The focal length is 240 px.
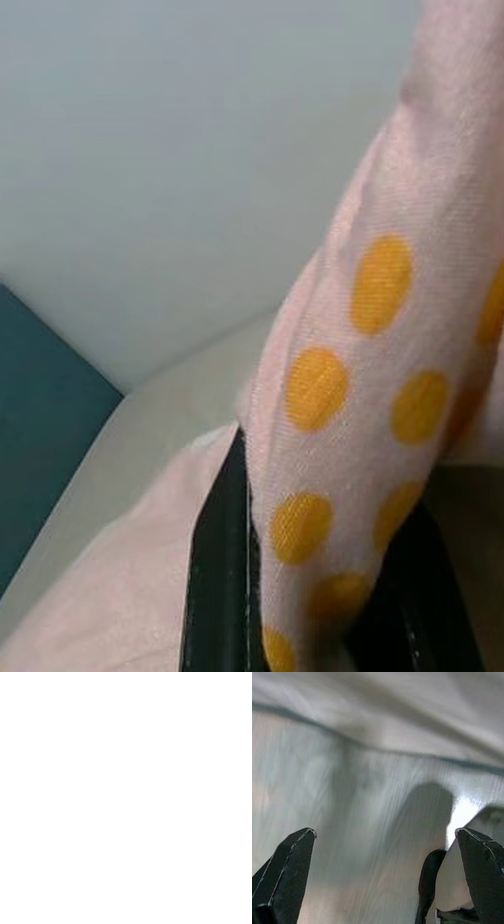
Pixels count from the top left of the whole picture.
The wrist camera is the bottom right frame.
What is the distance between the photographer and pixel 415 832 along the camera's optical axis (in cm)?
54.0

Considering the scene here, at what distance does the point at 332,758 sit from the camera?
0.547 meters

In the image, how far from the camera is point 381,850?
544 mm

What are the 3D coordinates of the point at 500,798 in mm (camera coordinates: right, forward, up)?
(262, 527, -1)

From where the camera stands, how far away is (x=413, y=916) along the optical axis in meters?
0.538

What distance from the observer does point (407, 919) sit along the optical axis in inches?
21.34

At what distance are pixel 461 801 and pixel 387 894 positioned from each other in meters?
0.265

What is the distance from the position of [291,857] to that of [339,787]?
0.470 metres

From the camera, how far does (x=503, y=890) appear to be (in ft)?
0.255

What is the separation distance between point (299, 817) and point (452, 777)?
352 mm

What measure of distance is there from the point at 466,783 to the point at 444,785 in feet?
0.149

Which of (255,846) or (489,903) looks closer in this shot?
(489,903)

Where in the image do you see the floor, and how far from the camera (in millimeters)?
(297, 805), 552 millimeters

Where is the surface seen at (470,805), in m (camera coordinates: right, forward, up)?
(0.201, 0.530, -0.017)

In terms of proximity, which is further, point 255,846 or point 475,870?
point 255,846

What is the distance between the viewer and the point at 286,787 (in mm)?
553

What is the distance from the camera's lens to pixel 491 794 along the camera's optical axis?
0.527 metres
